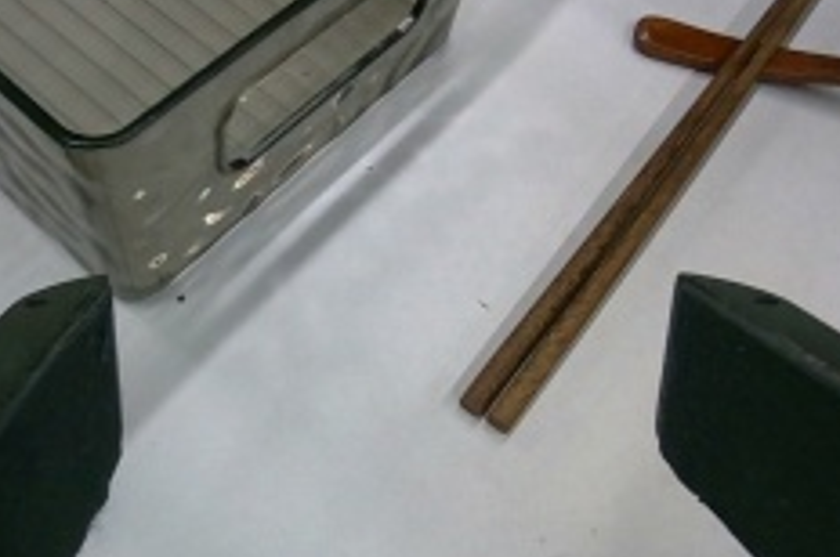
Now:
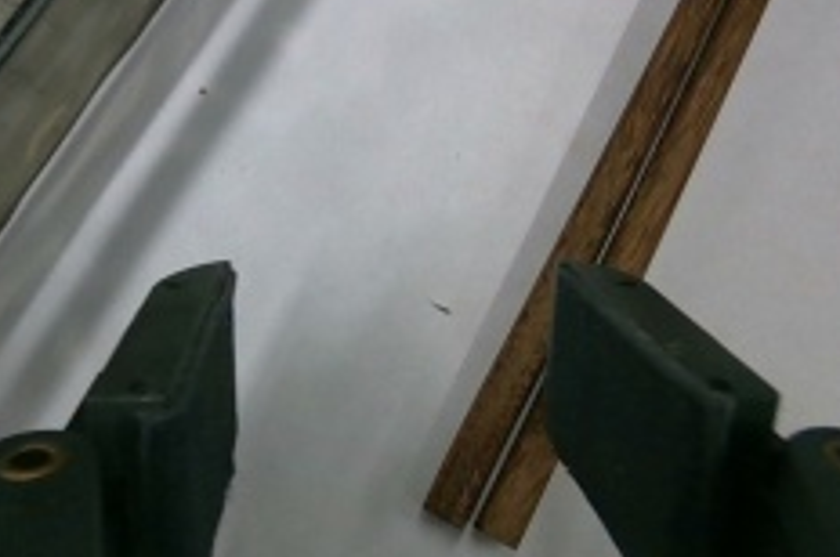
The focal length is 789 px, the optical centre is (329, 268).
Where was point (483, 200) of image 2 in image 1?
[515, 255]
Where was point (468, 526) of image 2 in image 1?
[484, 417]
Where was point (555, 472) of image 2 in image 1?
[536, 401]
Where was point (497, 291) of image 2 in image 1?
[516, 302]
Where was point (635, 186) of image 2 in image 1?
[599, 260]
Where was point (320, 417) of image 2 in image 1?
[409, 345]
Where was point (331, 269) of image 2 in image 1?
[426, 272]
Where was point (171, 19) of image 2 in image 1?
[359, 129]
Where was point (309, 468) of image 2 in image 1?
[399, 370]
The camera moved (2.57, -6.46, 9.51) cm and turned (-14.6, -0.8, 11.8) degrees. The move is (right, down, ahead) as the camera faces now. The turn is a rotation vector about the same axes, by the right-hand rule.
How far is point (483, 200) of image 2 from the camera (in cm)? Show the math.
Same point in image 1: (515, 255)
Lens distortion: small
Without the rotation = (515, 255) rotated by (14.6, 0.8, -11.8) degrees = (507, 8)
Shift in y = 8 - 200 = -192 px
Pixels from centre = 8 - 268 = -260 px
Depth = (focal length * move down - pixels from centre * move ahead) / shift = (789 * (-6.46) - (-260) * 9.51) / (-192) = (-5096.94 - (-2472.6)) / (-192) = -2624.34 / (-192) = 13.7 cm
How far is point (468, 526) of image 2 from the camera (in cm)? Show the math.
Same point in image 1: (484, 417)
Lens distortion: small
Without the rotation = (484, 417) rotated by (14.6, 0.8, -11.8) degrees = (500, 180)
Shift in y = 180 - 526 = -346 px
Pixels from centre = 180 - 268 = -88 px
Depth = (focal length * move down - pixels from centre * move ahead) / shift = (789 * (-6.46) - (-88) * 9.51) / (-346) = (-5096.94 - (-836.88)) / (-346) = -4260.06 / (-346) = 12.3 cm
